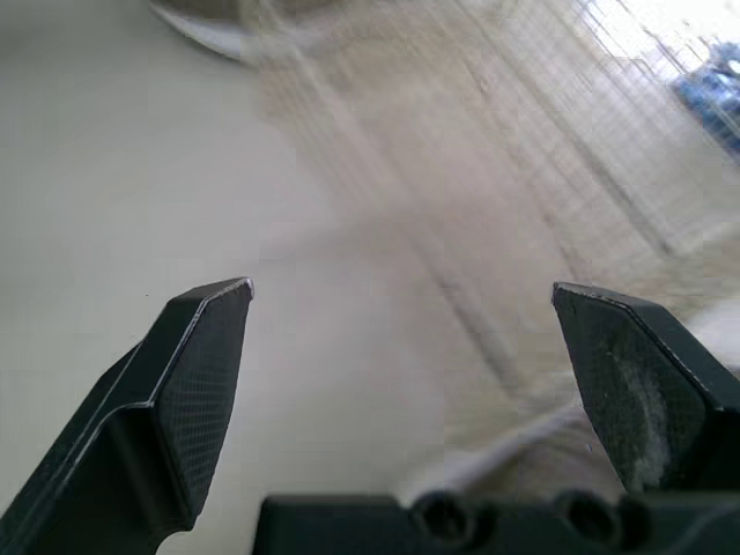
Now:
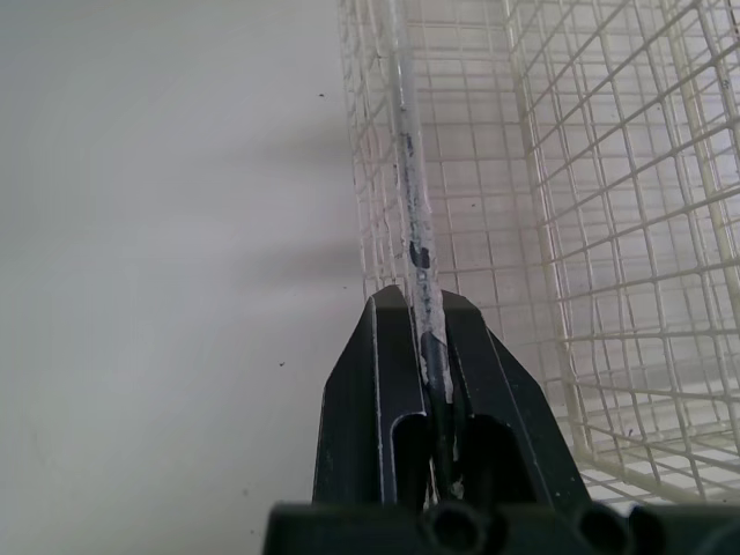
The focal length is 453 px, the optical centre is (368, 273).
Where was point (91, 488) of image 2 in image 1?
hidden
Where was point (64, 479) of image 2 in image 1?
hidden
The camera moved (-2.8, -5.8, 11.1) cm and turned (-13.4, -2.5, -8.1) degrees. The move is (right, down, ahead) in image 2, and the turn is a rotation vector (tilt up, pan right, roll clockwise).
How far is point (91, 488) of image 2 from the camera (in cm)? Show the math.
In image 1: hidden, so can't triangulate
Estimated depth ≈ 14.1 cm
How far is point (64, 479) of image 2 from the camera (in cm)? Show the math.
In image 1: hidden, so can't triangulate
Estimated depth ≈ 14.1 cm
